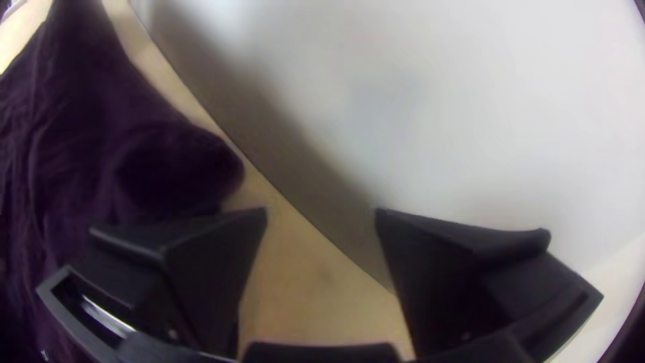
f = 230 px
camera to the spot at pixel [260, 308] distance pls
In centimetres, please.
19.0
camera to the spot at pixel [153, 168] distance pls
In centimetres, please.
18.2
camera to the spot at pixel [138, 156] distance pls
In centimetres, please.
17.4
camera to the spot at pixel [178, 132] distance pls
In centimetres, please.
20.8
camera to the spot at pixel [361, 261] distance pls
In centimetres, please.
28.9
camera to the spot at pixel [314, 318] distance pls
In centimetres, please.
21.3
